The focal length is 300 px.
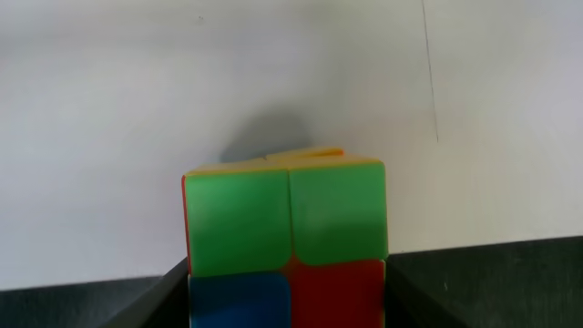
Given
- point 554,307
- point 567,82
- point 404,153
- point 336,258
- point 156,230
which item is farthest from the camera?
point 554,307

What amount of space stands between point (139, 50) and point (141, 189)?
6.2 cm

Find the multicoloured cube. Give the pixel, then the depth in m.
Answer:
(284,239), 0.075 m

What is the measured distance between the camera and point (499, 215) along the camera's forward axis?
0.152m

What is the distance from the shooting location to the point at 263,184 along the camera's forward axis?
0.074 meters

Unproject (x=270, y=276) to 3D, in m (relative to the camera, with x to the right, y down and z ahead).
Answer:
(-0.005, 0.028, 0.075)

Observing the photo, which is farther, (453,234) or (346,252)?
(453,234)

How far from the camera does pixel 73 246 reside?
11.8 centimetres

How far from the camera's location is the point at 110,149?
0.125 m

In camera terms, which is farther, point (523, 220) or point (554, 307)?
point (554, 307)

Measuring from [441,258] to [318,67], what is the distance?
0.601 feet

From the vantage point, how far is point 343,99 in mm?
145

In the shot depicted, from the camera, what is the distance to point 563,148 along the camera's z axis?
0.163 metres

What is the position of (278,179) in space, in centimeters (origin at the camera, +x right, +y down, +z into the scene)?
(-0.3, 0.3, 7.5)

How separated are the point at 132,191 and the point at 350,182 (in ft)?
0.310

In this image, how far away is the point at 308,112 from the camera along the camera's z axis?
141mm

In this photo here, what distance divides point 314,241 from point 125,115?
102 mm

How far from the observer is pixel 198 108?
0.133 meters
